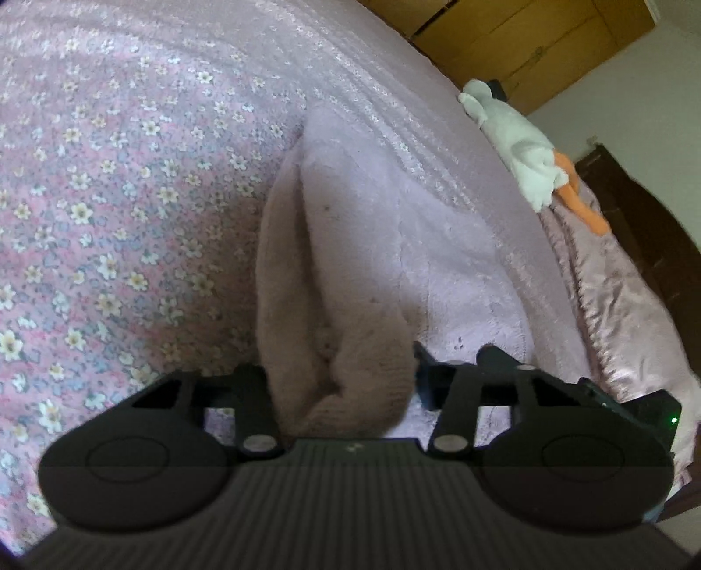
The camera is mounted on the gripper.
The spot at pixel (596, 135) — depth? Round it.
Answer: 177 cm
Can you tell how far the spot at pixel (524, 208) is from the camera? Round it.
Answer: 83 cm
What's the distance from my viewpoint to the spot at pixel (208, 336)? Round it.
Answer: 13 cm
depth from camera for the spot at pixel (256, 208)
Round it.
Answer: 18 cm
